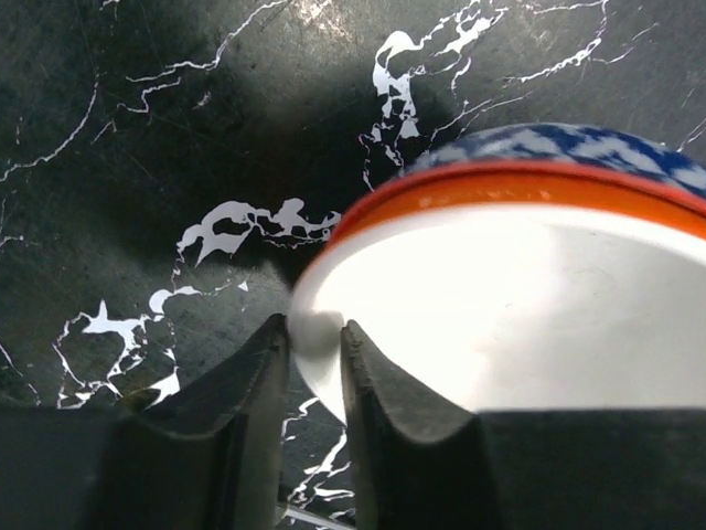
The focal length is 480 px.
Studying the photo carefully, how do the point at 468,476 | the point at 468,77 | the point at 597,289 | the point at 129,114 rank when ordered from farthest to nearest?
the point at 597,289 > the point at 468,77 > the point at 129,114 > the point at 468,476

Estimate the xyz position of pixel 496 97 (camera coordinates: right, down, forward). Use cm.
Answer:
(4.5, -5.2, 15.2)

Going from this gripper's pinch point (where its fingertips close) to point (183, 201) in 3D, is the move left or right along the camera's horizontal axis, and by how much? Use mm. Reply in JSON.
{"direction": "left", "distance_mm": 39}

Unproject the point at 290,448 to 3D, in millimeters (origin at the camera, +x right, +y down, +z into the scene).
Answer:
(-28, 83, 213)

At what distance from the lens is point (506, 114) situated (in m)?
0.156

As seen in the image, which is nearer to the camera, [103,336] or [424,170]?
[424,170]

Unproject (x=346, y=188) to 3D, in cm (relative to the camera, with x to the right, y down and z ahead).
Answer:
(-0.2, -2.5, 15.4)

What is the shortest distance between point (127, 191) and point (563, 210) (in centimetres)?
11.4

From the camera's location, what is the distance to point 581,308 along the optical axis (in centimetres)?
17.1

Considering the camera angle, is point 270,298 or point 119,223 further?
point 270,298

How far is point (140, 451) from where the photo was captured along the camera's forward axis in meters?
0.032

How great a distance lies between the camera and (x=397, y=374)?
9.8 cm

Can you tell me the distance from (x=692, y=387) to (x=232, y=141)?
0.156 m

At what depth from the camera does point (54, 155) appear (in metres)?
0.124

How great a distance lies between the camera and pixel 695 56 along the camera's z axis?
0.165 metres

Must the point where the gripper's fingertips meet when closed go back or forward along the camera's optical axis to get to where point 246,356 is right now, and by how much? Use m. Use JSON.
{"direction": "back", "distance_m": 0.042}

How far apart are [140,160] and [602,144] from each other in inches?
4.64

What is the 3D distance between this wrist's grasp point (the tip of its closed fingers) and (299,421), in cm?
7.4

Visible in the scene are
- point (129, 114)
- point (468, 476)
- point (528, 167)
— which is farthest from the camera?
point (129, 114)

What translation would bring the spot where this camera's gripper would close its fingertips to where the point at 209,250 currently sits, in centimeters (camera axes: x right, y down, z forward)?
(-3.4, -2.4, 0.3)

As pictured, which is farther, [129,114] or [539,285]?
[539,285]

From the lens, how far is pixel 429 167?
12.1cm

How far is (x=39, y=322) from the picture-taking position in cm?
14.8

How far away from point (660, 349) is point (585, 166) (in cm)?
8.7

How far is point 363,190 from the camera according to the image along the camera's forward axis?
15.6 centimetres

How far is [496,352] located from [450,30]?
110 mm

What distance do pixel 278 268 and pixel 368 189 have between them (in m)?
0.041
